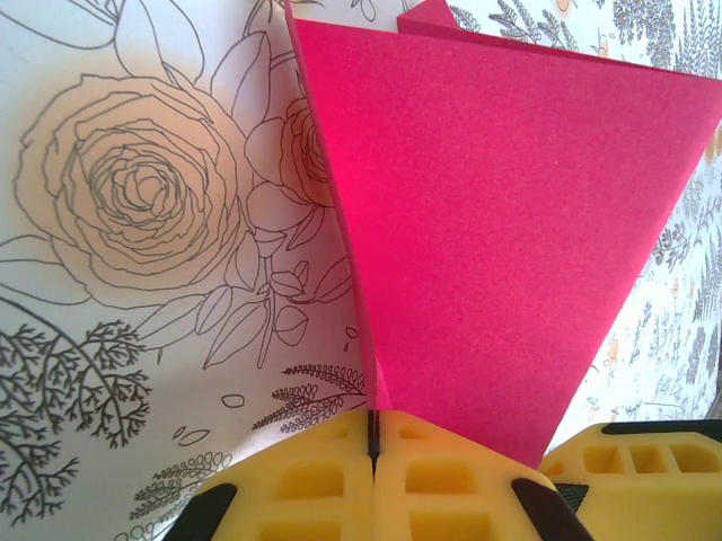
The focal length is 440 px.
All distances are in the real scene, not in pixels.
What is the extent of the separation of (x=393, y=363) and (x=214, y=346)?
0.160 ft

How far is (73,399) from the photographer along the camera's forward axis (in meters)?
0.074

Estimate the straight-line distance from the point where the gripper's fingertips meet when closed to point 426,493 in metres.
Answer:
0.025

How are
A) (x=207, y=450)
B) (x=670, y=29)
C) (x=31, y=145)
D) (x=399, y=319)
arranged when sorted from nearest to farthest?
(x=31, y=145)
(x=207, y=450)
(x=399, y=319)
(x=670, y=29)

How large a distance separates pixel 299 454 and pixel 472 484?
0.028m

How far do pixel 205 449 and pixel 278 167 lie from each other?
0.062 m

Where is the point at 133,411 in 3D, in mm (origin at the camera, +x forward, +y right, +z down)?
(81, -43, 26)

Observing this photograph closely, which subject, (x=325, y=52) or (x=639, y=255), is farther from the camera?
(x=639, y=255)

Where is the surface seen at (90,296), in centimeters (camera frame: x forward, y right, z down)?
(7.4, -4.7, 0.4)

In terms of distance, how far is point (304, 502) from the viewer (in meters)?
0.058

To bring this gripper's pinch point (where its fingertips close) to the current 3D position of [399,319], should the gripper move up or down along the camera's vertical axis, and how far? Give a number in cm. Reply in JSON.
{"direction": "up", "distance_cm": 2.2}

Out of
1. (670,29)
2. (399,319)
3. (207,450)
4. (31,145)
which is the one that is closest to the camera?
(31,145)

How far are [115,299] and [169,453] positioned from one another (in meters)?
0.033

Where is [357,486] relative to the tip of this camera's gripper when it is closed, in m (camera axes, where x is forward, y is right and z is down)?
(-0.031, -0.003, -0.004)

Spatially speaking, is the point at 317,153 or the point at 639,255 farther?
the point at 639,255

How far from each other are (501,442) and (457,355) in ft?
0.113

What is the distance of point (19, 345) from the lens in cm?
6.8

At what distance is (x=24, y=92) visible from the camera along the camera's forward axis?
66 millimetres

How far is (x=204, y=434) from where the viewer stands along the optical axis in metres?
0.091

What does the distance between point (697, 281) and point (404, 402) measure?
40.8cm

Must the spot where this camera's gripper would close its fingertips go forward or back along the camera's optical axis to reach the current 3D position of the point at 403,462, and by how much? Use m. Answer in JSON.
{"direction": "back", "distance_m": 0.025}

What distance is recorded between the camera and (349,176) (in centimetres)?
10.4

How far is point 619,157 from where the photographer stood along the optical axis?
0.118 m

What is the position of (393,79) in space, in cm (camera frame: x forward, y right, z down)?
(10.1, 0.7, -4.4)

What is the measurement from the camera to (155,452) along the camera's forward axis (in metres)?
0.084

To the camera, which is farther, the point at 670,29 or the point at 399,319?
the point at 670,29

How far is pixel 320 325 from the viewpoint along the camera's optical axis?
109mm
